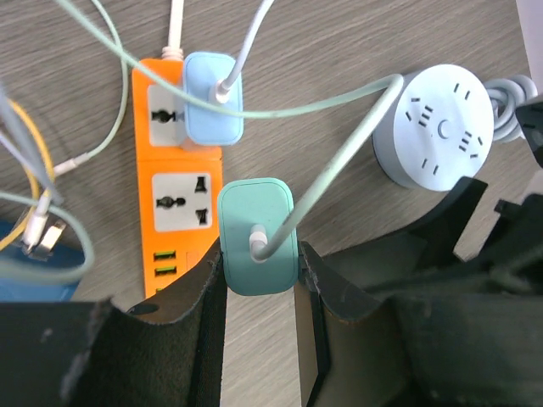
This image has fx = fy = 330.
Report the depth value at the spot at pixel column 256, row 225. Approximately 0.121 metres.
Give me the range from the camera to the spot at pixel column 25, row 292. Approximately 0.151 metres.
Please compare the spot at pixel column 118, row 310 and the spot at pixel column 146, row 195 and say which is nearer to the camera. The spot at pixel column 118, row 310.
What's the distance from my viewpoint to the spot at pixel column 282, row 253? Approximately 0.122 metres.
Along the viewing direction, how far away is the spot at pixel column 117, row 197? Approximately 0.211 metres.
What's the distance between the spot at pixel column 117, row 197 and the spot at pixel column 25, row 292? Approximately 0.077 metres.
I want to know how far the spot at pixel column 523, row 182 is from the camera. Approximately 0.361 metres.
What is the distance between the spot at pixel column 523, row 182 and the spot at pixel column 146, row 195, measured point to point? Approximately 0.388 metres.
